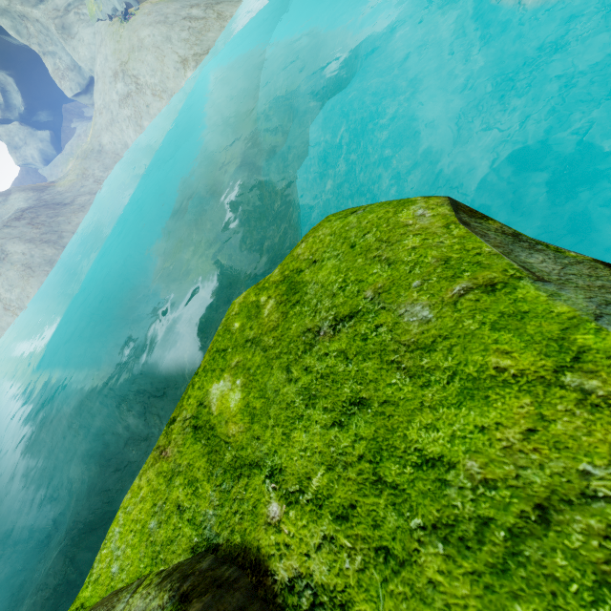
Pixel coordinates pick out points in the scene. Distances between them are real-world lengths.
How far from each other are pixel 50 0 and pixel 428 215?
56.6m

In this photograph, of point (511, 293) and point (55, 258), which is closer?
point (511, 293)

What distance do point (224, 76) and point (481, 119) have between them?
30.5 m

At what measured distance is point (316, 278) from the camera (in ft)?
4.43

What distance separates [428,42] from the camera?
26.1ft

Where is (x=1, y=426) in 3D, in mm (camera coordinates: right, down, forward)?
(-26329, 10457, 26453)

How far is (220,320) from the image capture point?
19500 millimetres

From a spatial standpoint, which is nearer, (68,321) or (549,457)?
(549,457)

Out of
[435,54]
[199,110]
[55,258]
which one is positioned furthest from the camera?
[199,110]

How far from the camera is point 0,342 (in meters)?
25.6

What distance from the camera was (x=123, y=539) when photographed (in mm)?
1532

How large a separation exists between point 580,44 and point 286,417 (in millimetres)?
7752

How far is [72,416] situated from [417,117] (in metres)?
26.8

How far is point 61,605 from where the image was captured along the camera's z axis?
1488cm

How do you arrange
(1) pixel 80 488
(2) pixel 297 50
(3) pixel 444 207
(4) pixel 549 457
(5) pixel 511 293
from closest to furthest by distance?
1. (4) pixel 549 457
2. (5) pixel 511 293
3. (3) pixel 444 207
4. (2) pixel 297 50
5. (1) pixel 80 488

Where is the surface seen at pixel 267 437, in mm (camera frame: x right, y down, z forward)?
(-152, 532, 1229)

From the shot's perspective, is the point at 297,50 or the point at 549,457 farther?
the point at 297,50

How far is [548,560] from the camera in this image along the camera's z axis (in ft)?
1.92

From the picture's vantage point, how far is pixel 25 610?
612 inches

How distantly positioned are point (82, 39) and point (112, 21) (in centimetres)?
549

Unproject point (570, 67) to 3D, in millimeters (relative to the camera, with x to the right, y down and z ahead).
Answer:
(4326, -3889, 4988)

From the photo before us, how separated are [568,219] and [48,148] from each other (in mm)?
67064

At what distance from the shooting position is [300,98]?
16.5 metres
